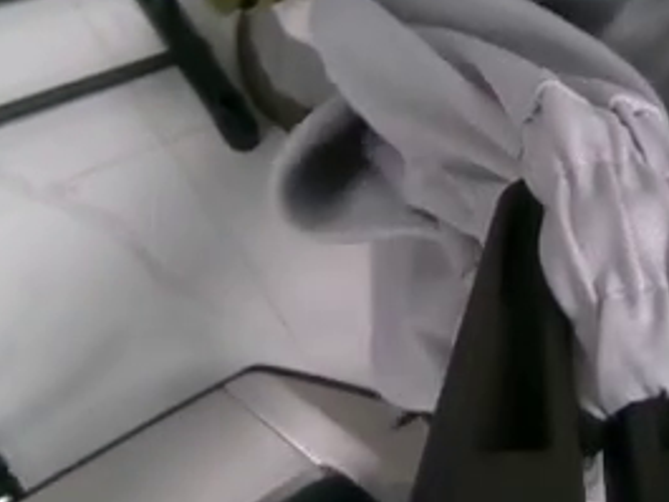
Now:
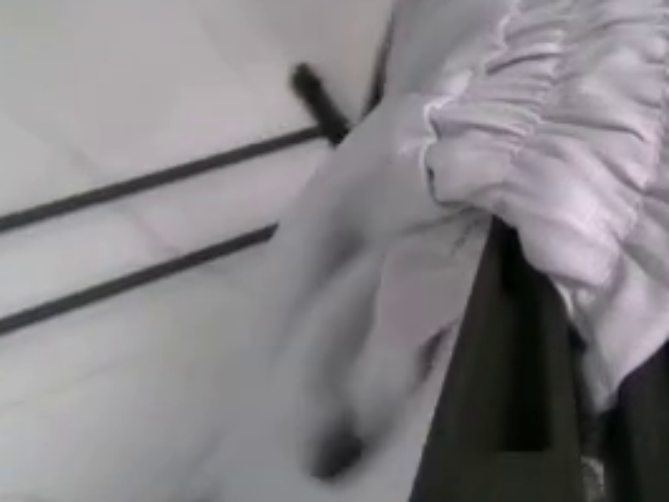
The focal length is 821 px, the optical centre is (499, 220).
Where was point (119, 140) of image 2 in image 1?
out of view
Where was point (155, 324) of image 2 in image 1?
out of view
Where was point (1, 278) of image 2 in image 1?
out of view
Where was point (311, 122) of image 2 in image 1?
out of view
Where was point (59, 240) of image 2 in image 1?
out of view
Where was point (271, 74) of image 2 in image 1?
out of view
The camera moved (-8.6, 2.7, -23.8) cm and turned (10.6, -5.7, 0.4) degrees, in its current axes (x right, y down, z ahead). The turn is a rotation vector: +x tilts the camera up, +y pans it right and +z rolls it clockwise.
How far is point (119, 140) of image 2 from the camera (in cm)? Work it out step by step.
In image 1: out of view, so can't triangulate
Estimated depth ≈ 120.6 cm
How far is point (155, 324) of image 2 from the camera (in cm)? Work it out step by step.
In image 1: out of view, so can't triangulate
Estimated depth ≈ 107.0 cm
